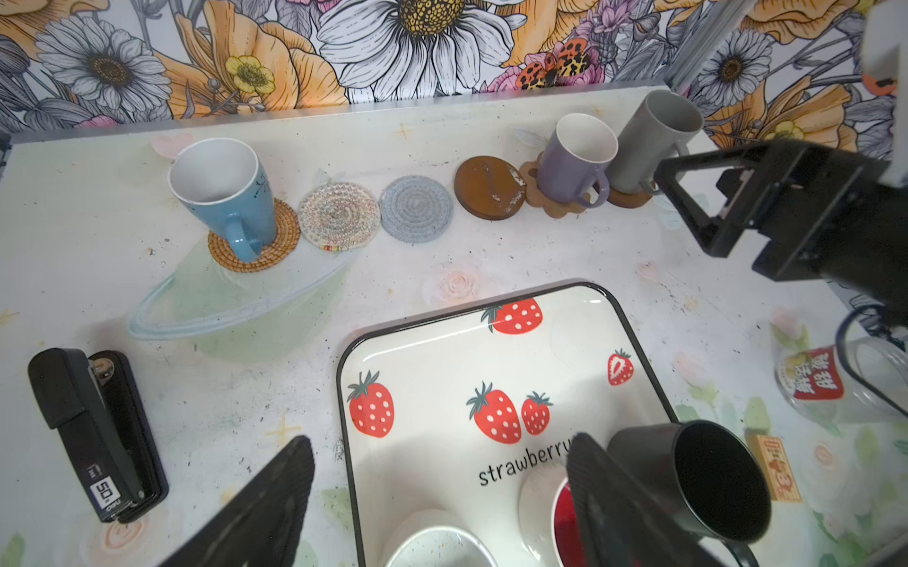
Q: How much is the width of the brown disc at column 490, row 185?
A) 18.0 in B) 37.1 in C) 4.2 in D) 8.7 in
A: C)
Q: Let me know the depth of the tan woven coaster at column 282, row 246.
A) 16.0 in B) 32.6 in
A: A)
Q: Pick the nearer of the light blue mug at column 215, row 178 and the brown disc at column 490, row 185.
A) the light blue mug B) the brown disc
A: A)
Q: What is the distance between the camera and the speckled white cup at column 446, row 546?
A) 5.0 in B) 11.4 in C) 17.3 in D) 7.6 in
A: B)
Q: Please determine how far apart the brown disc at column 490, row 185 and the light blue mug at column 215, row 178 are.
A) 13.7 in B) 6.9 in
A: A)
